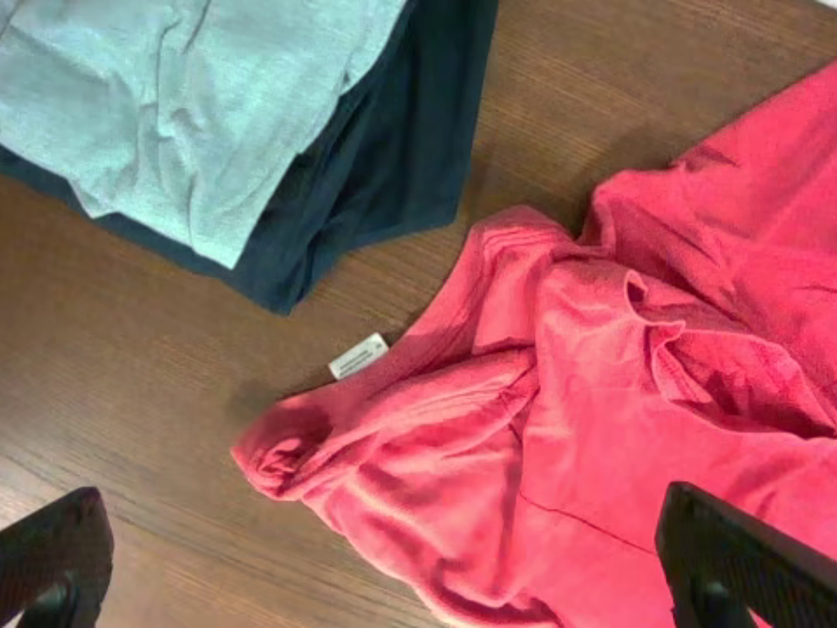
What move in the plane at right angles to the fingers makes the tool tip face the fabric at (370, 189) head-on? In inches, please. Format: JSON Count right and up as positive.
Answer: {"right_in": -0.4, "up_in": 0.1}
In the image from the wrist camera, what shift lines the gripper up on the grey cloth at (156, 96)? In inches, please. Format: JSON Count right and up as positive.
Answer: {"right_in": -3.9, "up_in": 2.0}
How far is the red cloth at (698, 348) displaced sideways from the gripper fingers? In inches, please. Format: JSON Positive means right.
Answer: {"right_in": 6.4}
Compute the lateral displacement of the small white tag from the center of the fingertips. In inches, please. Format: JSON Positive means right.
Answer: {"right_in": -0.7}
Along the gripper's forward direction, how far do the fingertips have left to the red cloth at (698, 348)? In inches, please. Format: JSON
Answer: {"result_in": 7.5}
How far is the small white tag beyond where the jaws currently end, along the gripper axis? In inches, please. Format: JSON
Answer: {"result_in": 7.9}
